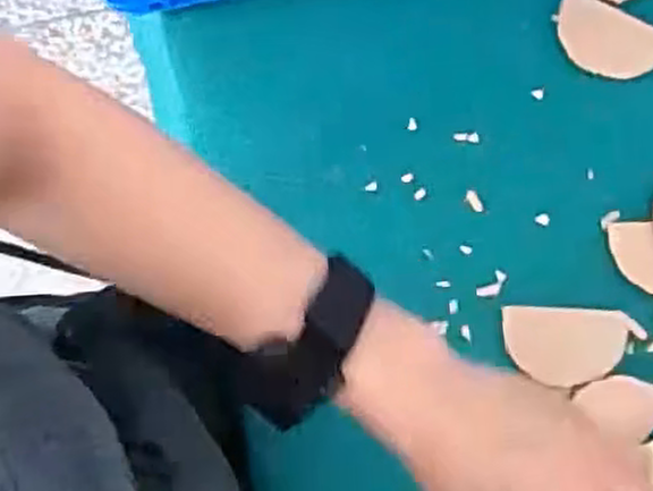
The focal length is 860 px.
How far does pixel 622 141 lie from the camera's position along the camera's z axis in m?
0.498

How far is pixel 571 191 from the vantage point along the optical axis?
1.633 feet

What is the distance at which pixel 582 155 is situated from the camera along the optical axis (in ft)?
1.643

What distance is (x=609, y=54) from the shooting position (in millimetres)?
504

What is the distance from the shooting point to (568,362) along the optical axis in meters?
0.472

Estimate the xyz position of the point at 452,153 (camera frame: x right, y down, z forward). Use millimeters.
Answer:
(77, -56, 512)

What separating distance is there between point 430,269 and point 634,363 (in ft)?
0.418

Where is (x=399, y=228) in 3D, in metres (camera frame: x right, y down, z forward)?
(0.044, -0.011, 0.509)

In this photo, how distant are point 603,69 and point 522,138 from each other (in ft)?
0.219

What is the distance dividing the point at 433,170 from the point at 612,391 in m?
0.164

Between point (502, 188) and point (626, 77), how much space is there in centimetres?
10.4

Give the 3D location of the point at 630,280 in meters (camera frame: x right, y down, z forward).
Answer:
(0.176, 0.020, 0.480)

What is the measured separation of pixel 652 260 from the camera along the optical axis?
476mm

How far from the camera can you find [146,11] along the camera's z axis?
21.33 inches

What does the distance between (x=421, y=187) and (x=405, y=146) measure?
27mm

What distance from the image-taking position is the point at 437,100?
521 millimetres

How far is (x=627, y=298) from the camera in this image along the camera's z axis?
1.564 feet
